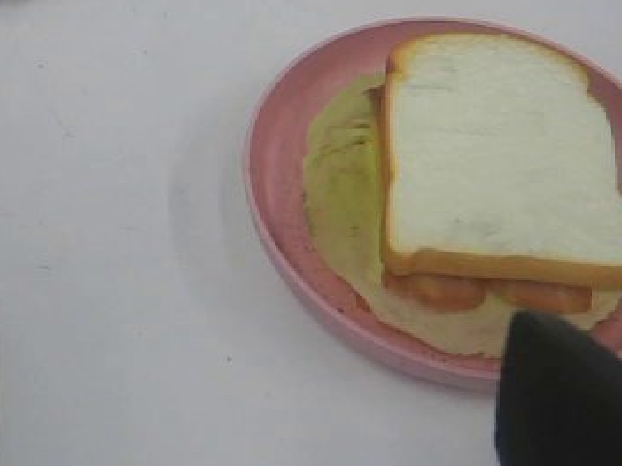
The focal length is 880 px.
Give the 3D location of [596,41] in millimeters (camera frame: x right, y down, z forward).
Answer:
(166, -112, 526)

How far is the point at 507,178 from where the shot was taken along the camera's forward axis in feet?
1.282

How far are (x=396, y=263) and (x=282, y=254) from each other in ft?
0.212

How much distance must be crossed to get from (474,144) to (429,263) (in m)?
0.063

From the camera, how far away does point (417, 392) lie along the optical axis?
1.272 ft

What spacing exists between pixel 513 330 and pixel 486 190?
0.890 feet

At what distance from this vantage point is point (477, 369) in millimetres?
372

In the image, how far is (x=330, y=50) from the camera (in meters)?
0.459

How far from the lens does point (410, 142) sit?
397mm

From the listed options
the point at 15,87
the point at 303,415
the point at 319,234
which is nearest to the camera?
the point at 303,415

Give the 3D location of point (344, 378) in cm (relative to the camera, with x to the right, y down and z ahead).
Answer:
(1.4, 6.2, 38.9)

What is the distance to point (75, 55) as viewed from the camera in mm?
485

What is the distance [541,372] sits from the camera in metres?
0.111

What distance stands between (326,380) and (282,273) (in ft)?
0.160

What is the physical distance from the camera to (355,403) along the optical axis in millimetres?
383

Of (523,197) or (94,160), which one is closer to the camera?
(523,197)

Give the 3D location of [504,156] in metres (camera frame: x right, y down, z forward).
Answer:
(0.085, -0.034, 0.397)

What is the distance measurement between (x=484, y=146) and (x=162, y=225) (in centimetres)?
15.5

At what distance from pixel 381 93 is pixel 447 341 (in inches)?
4.80

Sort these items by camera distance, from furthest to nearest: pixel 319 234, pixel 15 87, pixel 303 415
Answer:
1. pixel 15 87
2. pixel 319 234
3. pixel 303 415

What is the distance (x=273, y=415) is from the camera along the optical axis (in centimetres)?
37.7

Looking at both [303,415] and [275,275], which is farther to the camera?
[275,275]

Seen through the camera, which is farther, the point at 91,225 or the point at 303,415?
the point at 91,225
